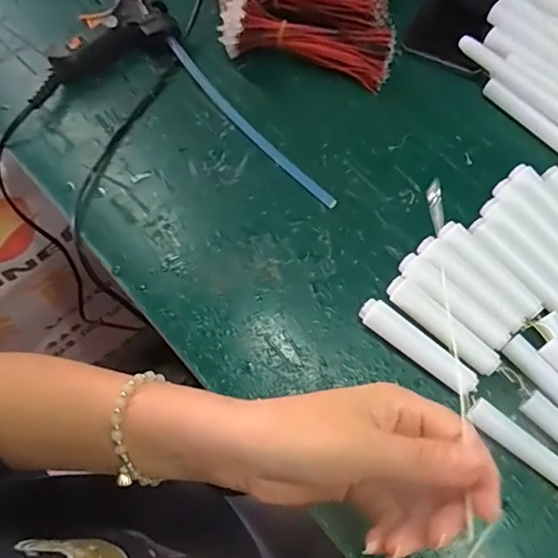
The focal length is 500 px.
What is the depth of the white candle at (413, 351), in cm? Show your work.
Opposite edges: (364, 304), (475, 391)
Physical span ≈ 9.4 cm
Span in the image = √((475 - 364)² + (391 - 304)²) = 141 px
Distance from the camera = focal length × physical span / span in the image = 500 × 9.4 / 141 = 33.3 cm
